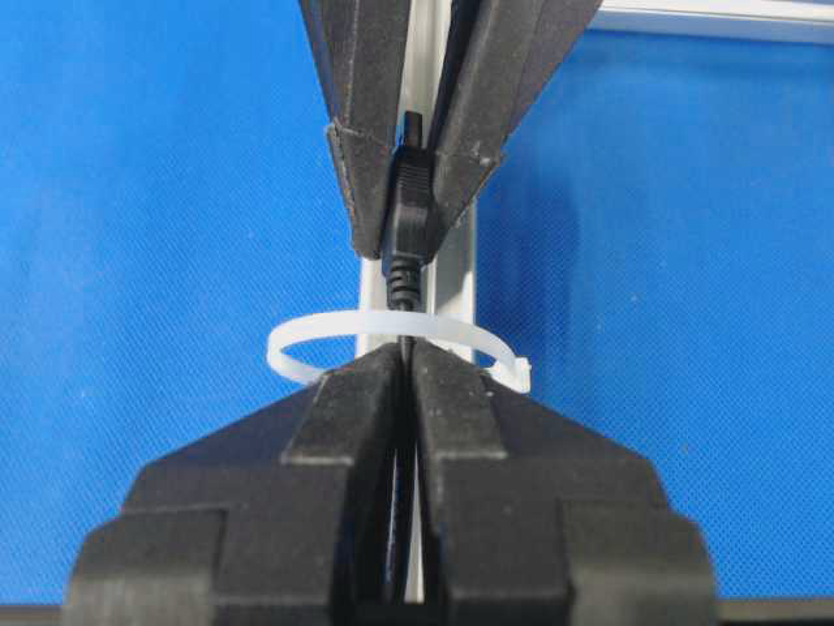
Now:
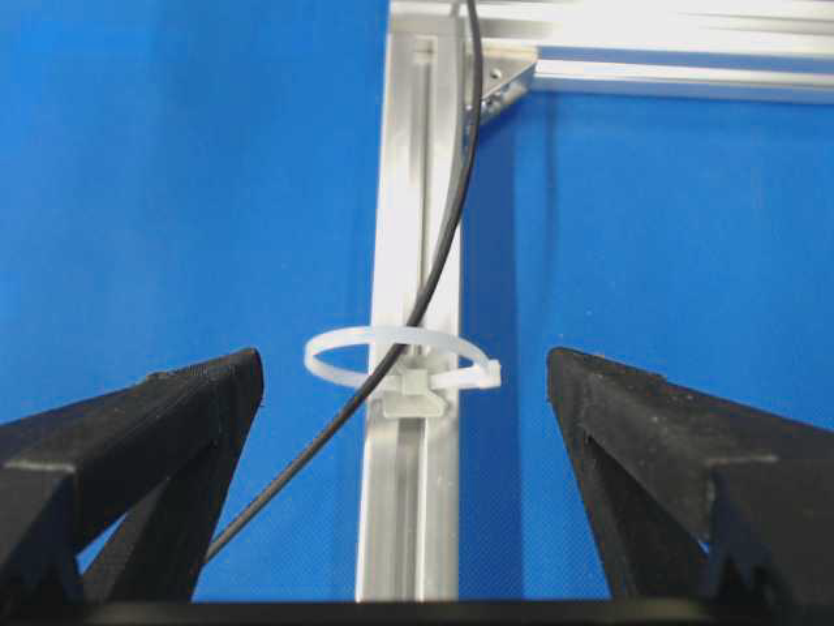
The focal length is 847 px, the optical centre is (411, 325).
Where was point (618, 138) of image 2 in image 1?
[667, 83]
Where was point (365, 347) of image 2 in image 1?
[351, 339]
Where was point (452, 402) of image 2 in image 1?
hidden
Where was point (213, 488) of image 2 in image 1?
on the gripper
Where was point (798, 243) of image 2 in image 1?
out of view
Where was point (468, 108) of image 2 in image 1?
hidden
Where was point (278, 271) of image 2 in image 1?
[245, 242]
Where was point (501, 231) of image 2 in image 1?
[524, 194]
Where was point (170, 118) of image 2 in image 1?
[115, 52]
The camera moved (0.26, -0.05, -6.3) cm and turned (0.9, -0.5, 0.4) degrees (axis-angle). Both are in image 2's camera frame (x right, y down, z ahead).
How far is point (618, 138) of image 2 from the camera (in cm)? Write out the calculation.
Same point in image 1: (667, 83)
Lens distortion: small
Without the rotation = (667, 83) rotated by (-0.9, 0.5, -0.4) degrees = (672, 95)
Disparity in x = 672 - 618 = 54 px
Pixels from centre = 672 - 411 = 261 px
Depth = (focal length * move right - pixels from centre * move ahead) / disparity = (847 * 0.26 - 261 * (-6.3)) / 54 = (220.22 - (-1644.3)) / 54 = 1864.52 / 54 = 34.5 cm
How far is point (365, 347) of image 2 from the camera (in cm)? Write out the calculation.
Same point in image 1: (351, 339)
Lens distortion: small
Without the rotation = (351, 339) rotated by (-0.9, 0.5, -0.4) degrees = (359, 353)
Disparity in x = 359 - 365 = -6 px, too small to triangulate
Estimated depth ~ 30.1 cm
